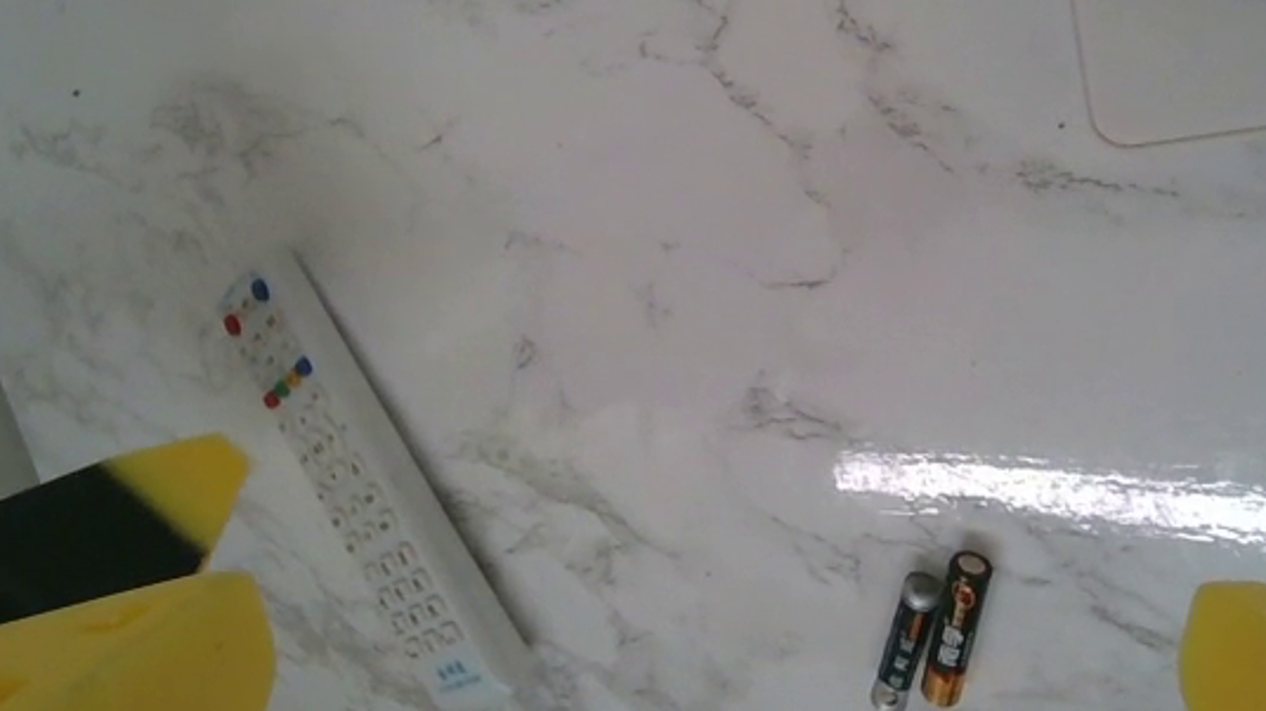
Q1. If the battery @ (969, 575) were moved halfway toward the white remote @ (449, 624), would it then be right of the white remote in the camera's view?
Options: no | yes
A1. yes

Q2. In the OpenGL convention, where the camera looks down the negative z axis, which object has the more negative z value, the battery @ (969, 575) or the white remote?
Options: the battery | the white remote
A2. the white remote

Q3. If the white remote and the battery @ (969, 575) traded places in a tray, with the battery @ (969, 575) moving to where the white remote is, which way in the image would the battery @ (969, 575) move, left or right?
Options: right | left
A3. left

